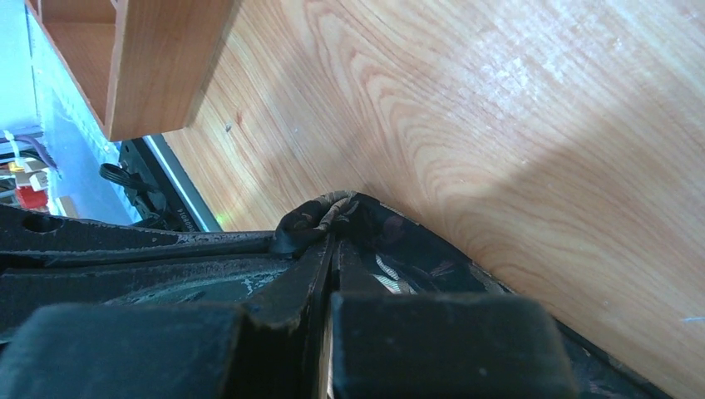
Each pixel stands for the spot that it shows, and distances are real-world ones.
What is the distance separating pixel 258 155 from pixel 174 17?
77mm

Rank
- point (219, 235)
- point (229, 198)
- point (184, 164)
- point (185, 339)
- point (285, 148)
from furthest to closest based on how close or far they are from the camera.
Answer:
point (184, 164) → point (229, 198) → point (285, 148) → point (219, 235) → point (185, 339)

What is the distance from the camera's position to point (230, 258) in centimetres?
11.9

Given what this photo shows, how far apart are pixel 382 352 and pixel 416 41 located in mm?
116

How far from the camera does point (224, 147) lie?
0.725ft

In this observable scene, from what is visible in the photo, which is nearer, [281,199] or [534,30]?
[534,30]

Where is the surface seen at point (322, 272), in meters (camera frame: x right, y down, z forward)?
(-0.007, 0.021, 0.099)

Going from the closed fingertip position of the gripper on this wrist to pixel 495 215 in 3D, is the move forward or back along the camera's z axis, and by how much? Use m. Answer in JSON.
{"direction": "back", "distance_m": 0.024}

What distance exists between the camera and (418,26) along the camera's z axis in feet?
0.396

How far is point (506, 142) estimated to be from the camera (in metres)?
0.115

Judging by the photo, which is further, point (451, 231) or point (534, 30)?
point (451, 231)

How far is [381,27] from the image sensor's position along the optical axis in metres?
0.129

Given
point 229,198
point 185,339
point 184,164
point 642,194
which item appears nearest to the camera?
point 185,339

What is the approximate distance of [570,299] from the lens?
118 mm

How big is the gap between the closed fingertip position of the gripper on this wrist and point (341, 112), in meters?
0.055

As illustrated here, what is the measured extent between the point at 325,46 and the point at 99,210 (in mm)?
425

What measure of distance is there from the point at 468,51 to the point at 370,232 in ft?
0.247

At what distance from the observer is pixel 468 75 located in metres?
0.116

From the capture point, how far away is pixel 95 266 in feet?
0.343

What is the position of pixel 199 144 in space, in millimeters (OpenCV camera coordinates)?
(-101, -36, 240)

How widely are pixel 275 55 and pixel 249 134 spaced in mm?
50

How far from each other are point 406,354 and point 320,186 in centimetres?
15.0

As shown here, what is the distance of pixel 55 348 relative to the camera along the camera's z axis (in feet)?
0.102

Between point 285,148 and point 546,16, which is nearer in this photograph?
point 546,16

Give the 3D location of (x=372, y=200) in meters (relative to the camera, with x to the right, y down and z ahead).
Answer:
(0.010, 0.001, 0.149)

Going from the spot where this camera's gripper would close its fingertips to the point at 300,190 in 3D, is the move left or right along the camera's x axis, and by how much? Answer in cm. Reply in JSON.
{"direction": "left", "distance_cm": 1.9}

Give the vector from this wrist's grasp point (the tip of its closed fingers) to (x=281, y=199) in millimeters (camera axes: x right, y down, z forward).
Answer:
(-32, -17, 52)
